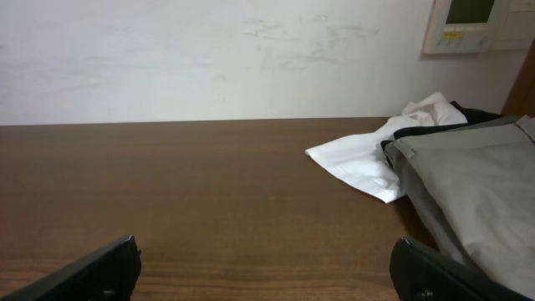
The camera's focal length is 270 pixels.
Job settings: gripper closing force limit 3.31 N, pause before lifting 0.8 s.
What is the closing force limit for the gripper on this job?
3.31 N

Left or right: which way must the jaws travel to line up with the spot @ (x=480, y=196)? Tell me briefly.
Looks like right.

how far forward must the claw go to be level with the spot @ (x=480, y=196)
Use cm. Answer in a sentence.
That'd be 17.6 centimeters.

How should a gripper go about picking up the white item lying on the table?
Pinch a loose fold or edge of the soft cloth and lift slowly, so it doesn't snag on the things next to it.

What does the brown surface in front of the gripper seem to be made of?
It seems to be made of wood or a wood-look laminate.

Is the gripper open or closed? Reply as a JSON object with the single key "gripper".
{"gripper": "open"}

